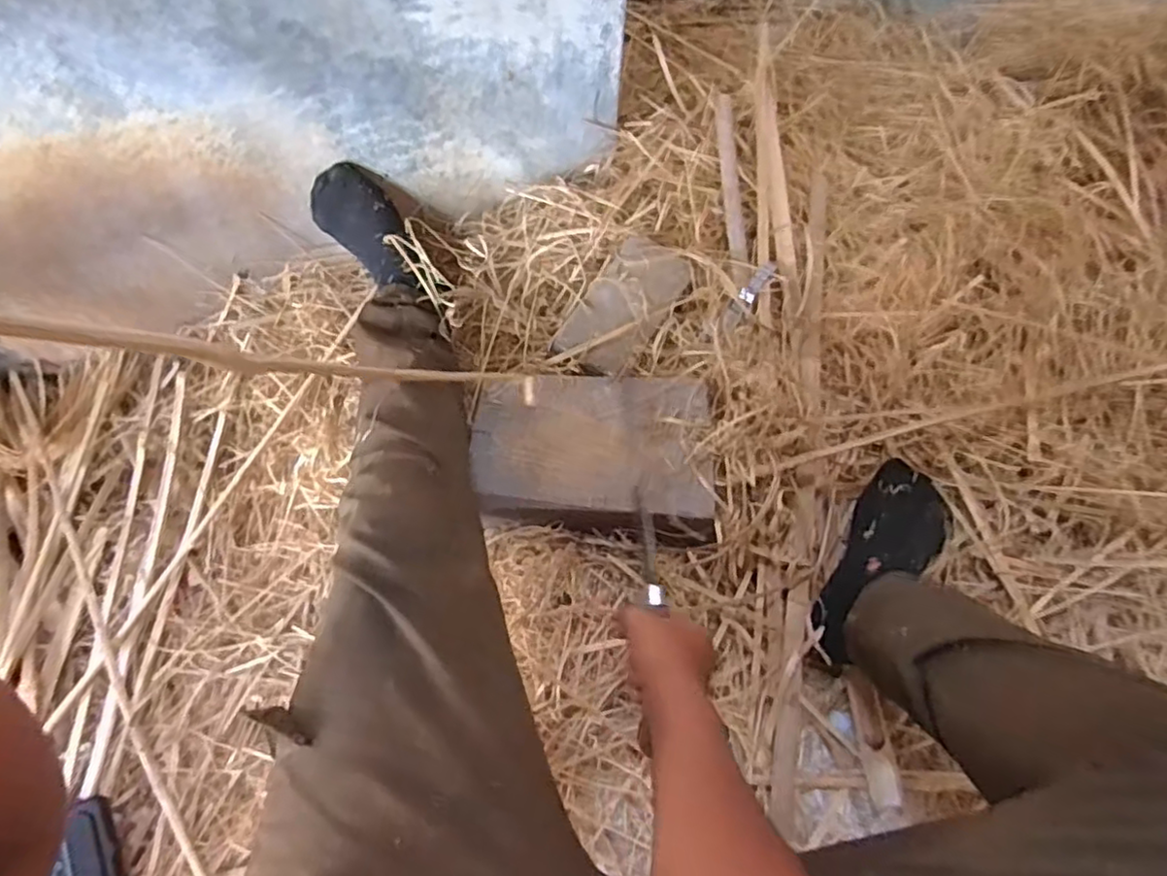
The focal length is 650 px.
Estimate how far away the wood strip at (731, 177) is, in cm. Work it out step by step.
Edges: (720, 93), (741, 283)
True span ≈ 27.6 cm
Span in pixels = √((741 - 720)² + (283 - 93)²) = 191 px
Depth = focal length · true span / span in pixels = 650 · 27.6 / 191 = 93.9 cm
